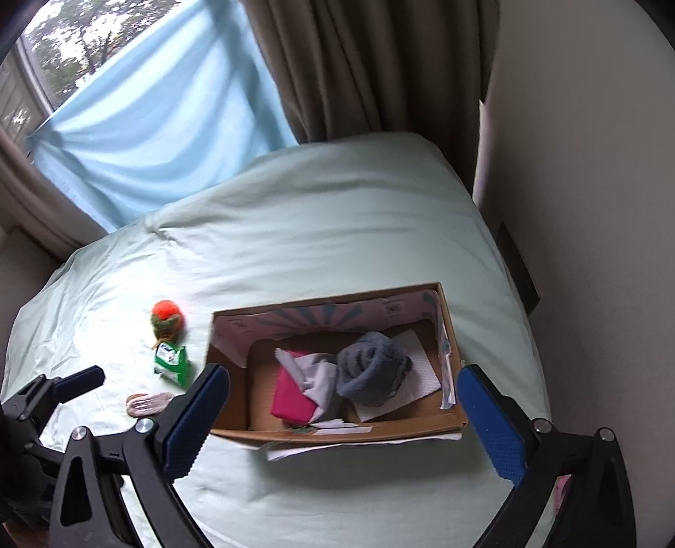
foreground pick, the white cloth near (314, 373) vs the brown curtain near (362, 58): the white cloth
foreground pick, the light blue curtain near (154, 119) vs the open cardboard box near (230, 411): the open cardboard box
foreground pick, the rolled grey-blue towel near (370, 368) vs the pink striped sock near (148, 402): the rolled grey-blue towel
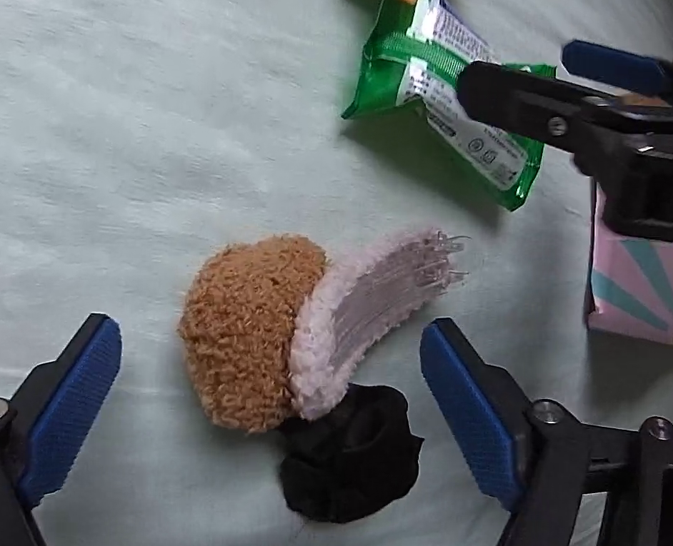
foreground pick, the black scrunchie near (351, 468) vs the point at (12, 314): the point at (12, 314)
foreground pick, the point at (526, 53) vs the pack near (415, 82): the pack near (415, 82)
foreground pick, the point at (504, 190) vs the point at (217, 160): the point at (217, 160)
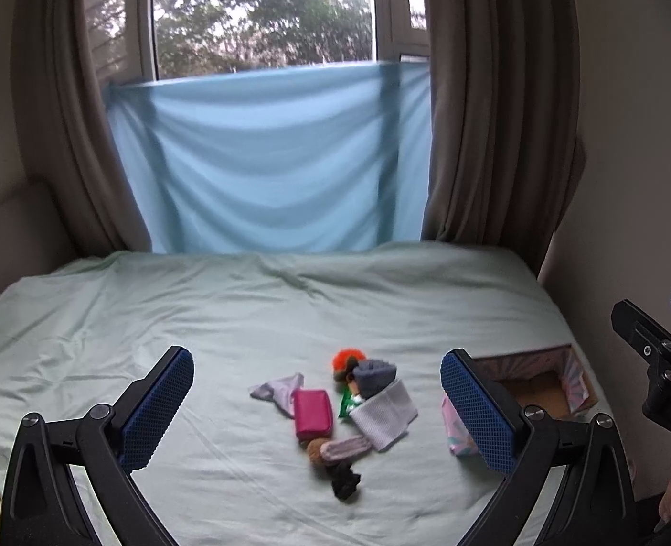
foreground pick, the orange pompom near (343, 357) vs the bed near (128, 318): the orange pompom
foreground pick, the pink pouch near (313, 414) vs the point at (475, 295): the pink pouch near (313, 414)
foreground pick, the black scrap near (345, 484) vs the grey rolled sock near (374, 377): the black scrap
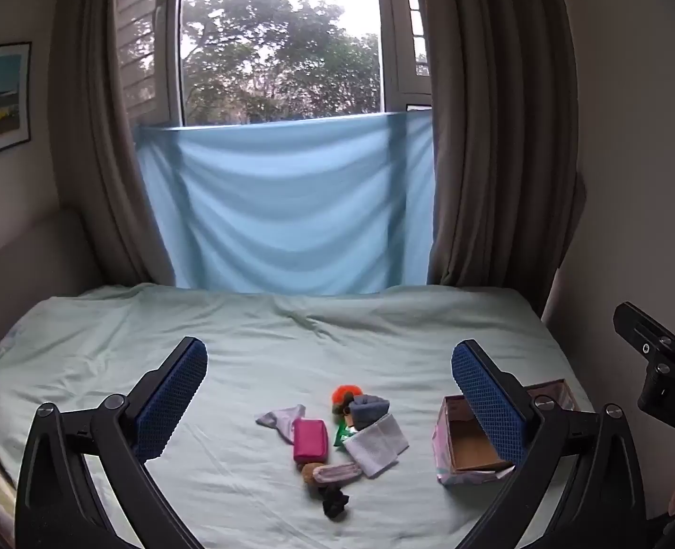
foreground pick, the blue cloth near (284, 205) vs the pale green bed sheet near (284, 342): the pale green bed sheet
foreground pick, the black scrunchie near (334, 505) vs the pink pouch near (311, 438): the black scrunchie
foreground pick, the point at (508, 167) vs the white folded cloth near (377, 445): the white folded cloth near (377, 445)
